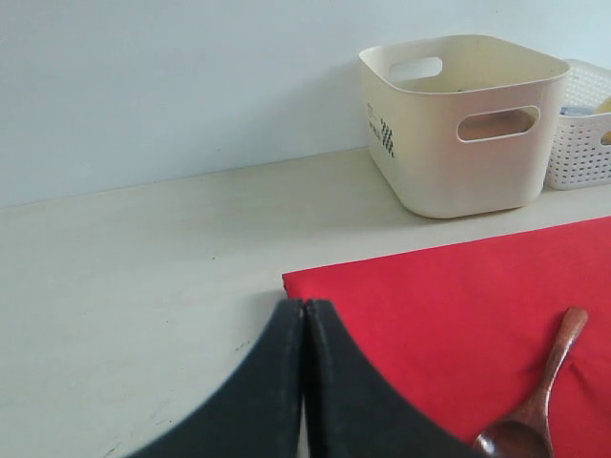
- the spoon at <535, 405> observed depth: 29.4 cm
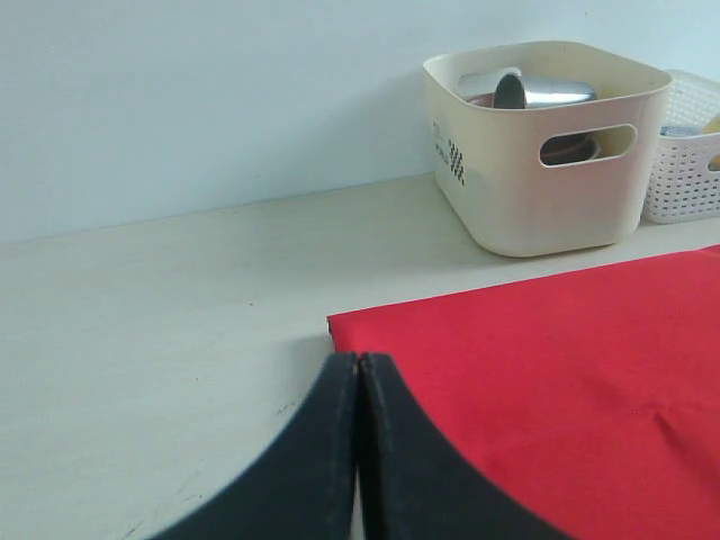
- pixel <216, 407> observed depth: 38.6 cm
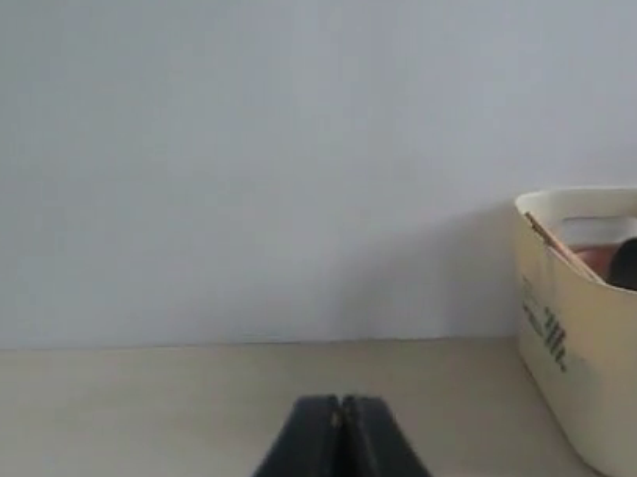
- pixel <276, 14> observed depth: 61.7 cm
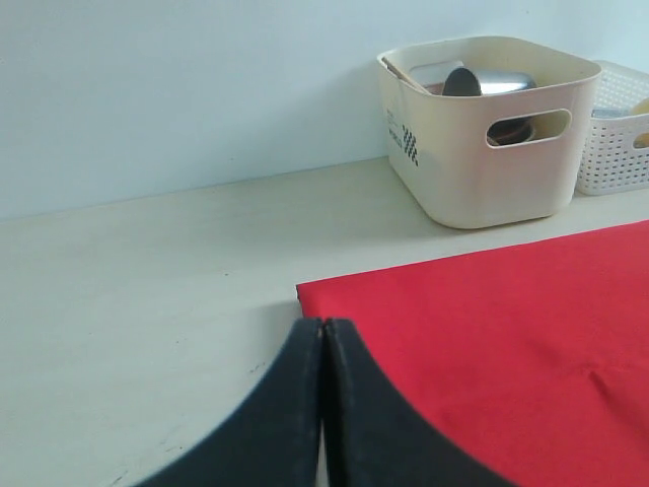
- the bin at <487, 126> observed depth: 45.2 cm
